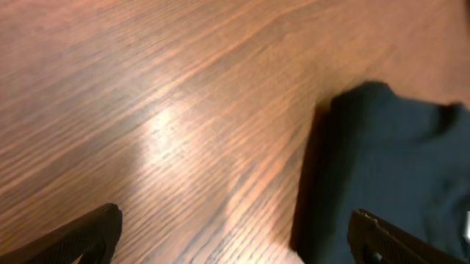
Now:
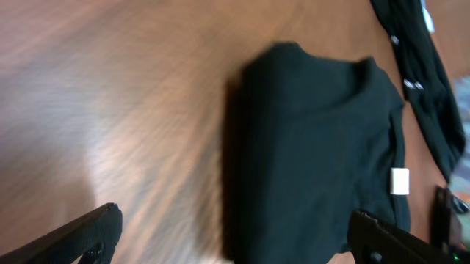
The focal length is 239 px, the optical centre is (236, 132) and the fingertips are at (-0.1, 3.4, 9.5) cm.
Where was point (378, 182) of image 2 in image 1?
[451, 221]
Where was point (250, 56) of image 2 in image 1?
[340, 87]
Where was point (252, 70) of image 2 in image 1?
[342, 100]
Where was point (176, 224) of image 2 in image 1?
[261, 210]
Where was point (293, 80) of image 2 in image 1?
[378, 113]
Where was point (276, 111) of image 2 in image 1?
[358, 137]
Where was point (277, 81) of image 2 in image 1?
[364, 112]
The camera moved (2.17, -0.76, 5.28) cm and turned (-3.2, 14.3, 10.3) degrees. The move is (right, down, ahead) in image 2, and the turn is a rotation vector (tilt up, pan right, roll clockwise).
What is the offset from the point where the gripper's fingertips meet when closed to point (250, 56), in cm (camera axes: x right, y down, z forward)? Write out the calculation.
In image 1: (340, 87)
Lens distortion: small
Corrected for the turn = (340, 87) rotated by (3.2, -14.3, -10.3) degrees = (266, 65)
Shift in x = 266 - 250 = 16 px
Pixels from centre = 266 - 236 = 30 px
Depth = (focal length * move right - pixels from centre * move ahead) / shift = (239 * 2.17 - 30 * 5.28) / 16 = (518.63 - 158.4) / 16 = 360.23 / 16 = 22.5 cm
Right of the camera = (x - centre x) * depth / focal length = (250 - 236) * 22.5 / 239 = 1.3 cm
Down from the camera = (y - centre y) * depth / focal length = (56 - 132) * 22.5 / 239 = -7.2 cm
From the fingertips = (right, down, depth) - fingertips = (1.3, -7.2, 22.5) - (-0.1, 3.4, 9.5) = (1.4, -10.6, 13.0) cm
Between the fingers? no
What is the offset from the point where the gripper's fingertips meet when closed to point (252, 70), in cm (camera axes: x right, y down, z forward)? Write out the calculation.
In image 1: (342, 100)
Lens distortion: small, but the parallax is too slight for a reliable depth
Depth ~ 18.2 cm
Right of the camera = (x - centre x) * depth / focal length = (252 - 236) * 18.2 / 239 = 1.2 cm
Down from the camera = (y - centre y) * depth / focal length = (70 - 132) * 18.2 / 239 = -4.7 cm
From the fingertips = (right, down, depth) - fingertips = (1.2, -4.7, 18.2) - (-0.1, 3.4, 9.5) = (1.3, -8.1, 8.7) cm
Between the fingers? no
